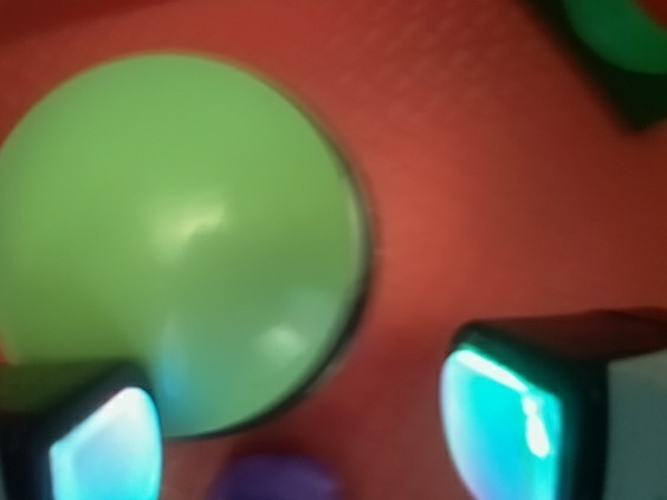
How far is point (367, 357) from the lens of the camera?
11.0 centimetres

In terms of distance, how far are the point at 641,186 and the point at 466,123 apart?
0.205 feet

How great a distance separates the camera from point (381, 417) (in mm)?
110

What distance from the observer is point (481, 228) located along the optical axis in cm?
11.7

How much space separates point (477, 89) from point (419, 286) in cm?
6.3

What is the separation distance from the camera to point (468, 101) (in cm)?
11.9

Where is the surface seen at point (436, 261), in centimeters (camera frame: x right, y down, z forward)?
(3.0, 0.3, 11.4)

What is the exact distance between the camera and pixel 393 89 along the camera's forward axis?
0.380ft

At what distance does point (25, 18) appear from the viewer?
0.098 m

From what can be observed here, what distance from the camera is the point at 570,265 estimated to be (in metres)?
0.120

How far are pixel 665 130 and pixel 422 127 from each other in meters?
0.086

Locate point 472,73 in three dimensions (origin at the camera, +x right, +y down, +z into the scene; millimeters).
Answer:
(43, -54, 119)

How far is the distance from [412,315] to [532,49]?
3.66 inches

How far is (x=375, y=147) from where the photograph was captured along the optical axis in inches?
4.49

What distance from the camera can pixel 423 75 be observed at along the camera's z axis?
117 millimetres

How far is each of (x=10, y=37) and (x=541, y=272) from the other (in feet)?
0.564

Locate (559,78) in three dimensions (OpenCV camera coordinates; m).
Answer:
(0.073, -0.055, 0.123)

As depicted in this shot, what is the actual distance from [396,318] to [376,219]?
0.094 ft
